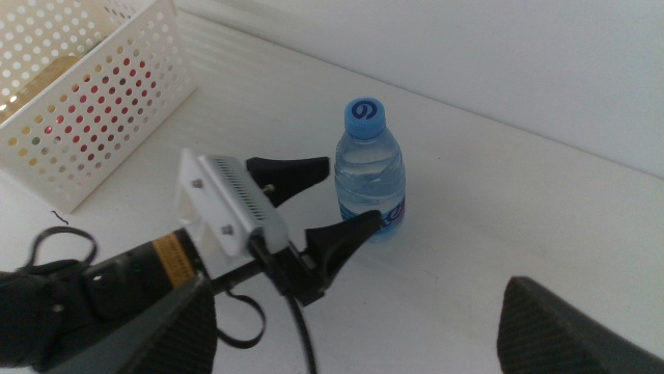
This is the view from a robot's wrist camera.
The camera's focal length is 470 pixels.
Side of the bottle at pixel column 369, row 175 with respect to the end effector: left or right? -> right
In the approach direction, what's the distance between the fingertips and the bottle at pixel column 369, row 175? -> 10.2 inches
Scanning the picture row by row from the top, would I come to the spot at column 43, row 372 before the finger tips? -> no
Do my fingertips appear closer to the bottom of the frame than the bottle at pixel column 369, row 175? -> yes
